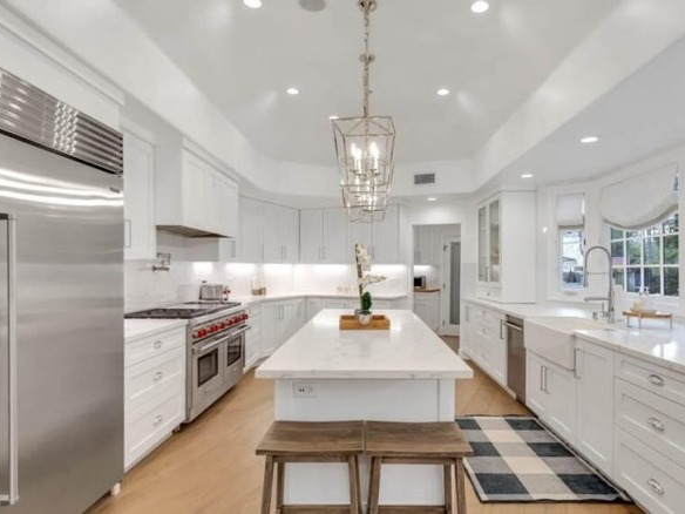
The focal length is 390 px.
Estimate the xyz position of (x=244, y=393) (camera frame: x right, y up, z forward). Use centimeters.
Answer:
(-103, -146, 426)

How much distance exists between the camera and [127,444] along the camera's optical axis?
101 inches

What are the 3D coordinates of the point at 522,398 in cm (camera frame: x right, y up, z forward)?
(174, -136, 361)

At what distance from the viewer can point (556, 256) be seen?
4.42 meters

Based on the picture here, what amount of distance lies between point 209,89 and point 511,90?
8.72 ft

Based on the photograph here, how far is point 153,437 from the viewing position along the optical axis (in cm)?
285

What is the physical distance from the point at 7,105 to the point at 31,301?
0.80 m

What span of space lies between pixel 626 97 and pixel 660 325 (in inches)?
69.4

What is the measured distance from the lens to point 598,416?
7.80 feet

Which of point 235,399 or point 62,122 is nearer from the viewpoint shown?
point 62,122

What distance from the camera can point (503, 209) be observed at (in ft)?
15.2

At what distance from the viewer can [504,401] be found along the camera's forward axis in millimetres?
3817

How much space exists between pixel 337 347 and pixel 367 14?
6.40ft

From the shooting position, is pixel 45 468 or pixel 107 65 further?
pixel 107 65

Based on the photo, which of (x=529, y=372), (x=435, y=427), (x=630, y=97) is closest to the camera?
(x=435, y=427)

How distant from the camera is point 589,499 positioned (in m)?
2.18

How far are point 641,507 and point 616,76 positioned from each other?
2402 mm

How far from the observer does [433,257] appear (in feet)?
25.1

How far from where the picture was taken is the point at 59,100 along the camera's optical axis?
6.56 ft

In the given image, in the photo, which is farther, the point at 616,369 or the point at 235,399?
the point at 235,399

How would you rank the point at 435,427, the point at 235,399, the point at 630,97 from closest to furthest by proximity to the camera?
the point at 435,427, the point at 630,97, the point at 235,399

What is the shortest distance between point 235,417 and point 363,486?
2060 millimetres

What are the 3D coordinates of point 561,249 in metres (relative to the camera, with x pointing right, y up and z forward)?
(2.61, 0.09, 4.41)
